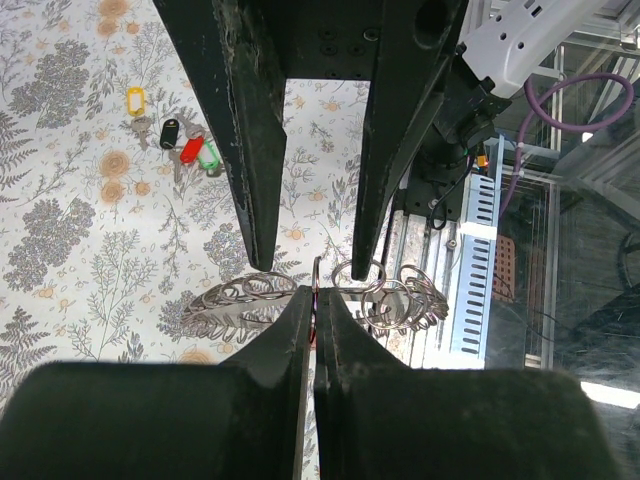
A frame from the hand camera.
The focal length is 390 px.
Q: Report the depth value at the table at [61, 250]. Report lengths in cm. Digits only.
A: 47.4
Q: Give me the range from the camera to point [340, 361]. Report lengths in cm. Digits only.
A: 7.7
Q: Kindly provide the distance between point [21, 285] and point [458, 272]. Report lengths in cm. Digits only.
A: 52.5
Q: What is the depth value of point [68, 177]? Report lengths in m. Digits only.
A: 0.505
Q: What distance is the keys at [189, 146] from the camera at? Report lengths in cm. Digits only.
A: 51.3
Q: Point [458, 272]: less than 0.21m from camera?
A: No
